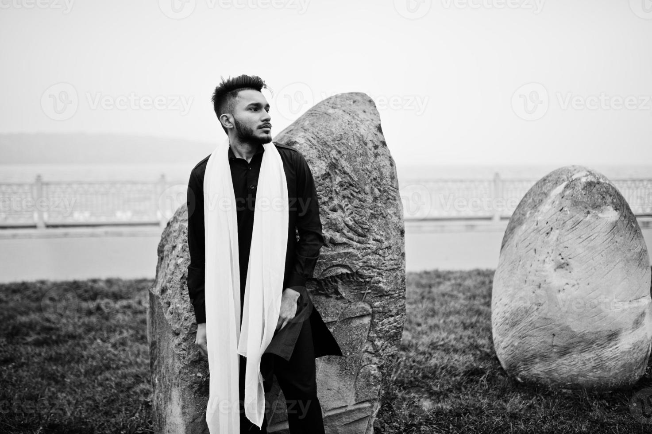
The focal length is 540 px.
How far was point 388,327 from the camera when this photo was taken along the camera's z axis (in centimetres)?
292

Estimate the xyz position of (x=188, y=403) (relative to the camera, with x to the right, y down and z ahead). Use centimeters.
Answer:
(-67, 91, 265)

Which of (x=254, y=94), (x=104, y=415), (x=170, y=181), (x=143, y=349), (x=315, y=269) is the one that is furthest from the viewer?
(x=170, y=181)

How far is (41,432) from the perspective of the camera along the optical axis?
10.6 ft

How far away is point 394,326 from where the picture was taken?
116 inches

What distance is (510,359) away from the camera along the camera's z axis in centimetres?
366

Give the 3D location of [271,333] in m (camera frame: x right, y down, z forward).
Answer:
(-0.22, 0.47, 2.21)

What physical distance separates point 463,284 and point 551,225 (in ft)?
9.28

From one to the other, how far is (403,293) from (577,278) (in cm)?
124

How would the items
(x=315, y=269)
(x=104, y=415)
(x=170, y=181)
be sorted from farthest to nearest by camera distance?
(x=170, y=181)
(x=104, y=415)
(x=315, y=269)

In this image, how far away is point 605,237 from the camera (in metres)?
3.44

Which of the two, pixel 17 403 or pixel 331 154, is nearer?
pixel 331 154

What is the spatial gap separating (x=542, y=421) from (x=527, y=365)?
0.46m

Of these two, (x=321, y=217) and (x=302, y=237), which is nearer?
(x=302, y=237)

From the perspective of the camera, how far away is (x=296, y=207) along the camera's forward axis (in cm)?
233

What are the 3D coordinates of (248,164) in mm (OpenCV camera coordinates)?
(-334, -225, 2322)

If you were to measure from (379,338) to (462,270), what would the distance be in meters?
4.38

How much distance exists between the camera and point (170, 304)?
107 inches

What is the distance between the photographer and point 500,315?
147 inches

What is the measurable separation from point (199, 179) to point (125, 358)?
265cm

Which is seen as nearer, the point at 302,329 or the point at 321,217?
the point at 302,329

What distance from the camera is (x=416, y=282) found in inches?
254

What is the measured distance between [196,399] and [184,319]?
1.31ft
